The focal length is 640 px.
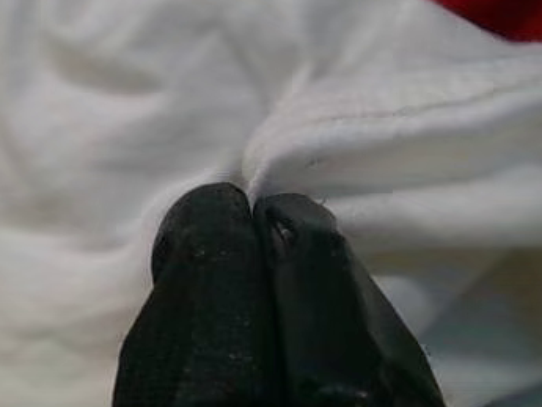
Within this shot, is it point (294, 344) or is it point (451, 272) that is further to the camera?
point (451, 272)

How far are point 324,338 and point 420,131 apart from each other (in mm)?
44

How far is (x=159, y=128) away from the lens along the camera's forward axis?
113mm

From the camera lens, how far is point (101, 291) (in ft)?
0.353

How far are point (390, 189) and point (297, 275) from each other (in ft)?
0.113

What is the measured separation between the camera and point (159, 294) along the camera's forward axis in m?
0.072

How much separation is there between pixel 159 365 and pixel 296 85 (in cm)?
7.1

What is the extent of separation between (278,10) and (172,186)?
4.0 cm

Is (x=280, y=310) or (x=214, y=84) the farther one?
(x=214, y=84)

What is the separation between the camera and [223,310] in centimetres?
6.6

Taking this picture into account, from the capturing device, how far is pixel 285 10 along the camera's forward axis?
124mm

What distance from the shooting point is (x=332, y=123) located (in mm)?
104

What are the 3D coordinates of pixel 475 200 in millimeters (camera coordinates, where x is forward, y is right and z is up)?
(97, 29, 1)

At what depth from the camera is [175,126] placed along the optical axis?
11.3cm

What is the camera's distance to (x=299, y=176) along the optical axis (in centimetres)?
10.4

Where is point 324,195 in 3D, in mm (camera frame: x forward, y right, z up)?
(105, 8, 1)

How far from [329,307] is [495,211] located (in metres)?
0.039

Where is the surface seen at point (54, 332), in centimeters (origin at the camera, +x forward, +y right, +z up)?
(11.1, -3.8, -2.3)

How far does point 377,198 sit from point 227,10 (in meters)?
0.046

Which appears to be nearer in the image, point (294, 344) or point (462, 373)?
point (294, 344)

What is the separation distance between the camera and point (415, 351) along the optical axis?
0.071 metres
